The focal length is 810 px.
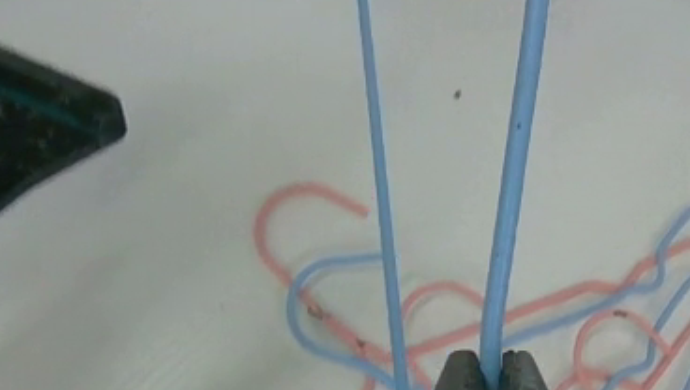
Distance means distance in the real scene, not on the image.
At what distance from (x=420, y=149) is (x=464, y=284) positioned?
3.26 inches

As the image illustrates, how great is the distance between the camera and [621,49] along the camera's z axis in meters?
0.512

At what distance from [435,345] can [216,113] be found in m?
0.172

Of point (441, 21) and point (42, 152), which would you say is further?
point (441, 21)

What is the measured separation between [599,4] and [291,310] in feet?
0.935

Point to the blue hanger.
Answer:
[533,47]

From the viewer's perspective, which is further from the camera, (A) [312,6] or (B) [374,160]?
(A) [312,6]

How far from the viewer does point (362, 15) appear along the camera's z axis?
0.498 metres

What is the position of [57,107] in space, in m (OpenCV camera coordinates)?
(-0.062, -0.019, 0.198)

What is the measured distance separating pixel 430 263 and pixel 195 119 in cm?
14.7

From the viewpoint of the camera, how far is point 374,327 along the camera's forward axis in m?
0.427

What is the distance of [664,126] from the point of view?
0.494m

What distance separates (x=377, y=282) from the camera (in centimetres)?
43.7

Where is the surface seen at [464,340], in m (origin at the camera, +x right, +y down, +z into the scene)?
(0.064, 0.078, 0.429)

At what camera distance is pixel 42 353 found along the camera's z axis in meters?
0.408

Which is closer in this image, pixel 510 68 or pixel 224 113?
pixel 224 113

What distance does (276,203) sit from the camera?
44.7 cm

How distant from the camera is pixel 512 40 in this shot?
50.4 cm
